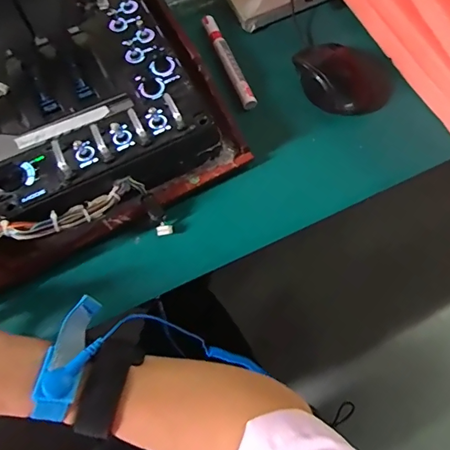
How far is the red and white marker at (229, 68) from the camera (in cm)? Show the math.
Edges: (206, 15), (252, 109)
True size across the view ~ 11.8 cm
Size in the image = sqrt((252 - 206)**2 + (109 - 15)**2) = 105 px
Focal length ~ 420 px
Distance = focal length * true size / size in the image = 420 * 11.8 / 105 = 47.2 cm
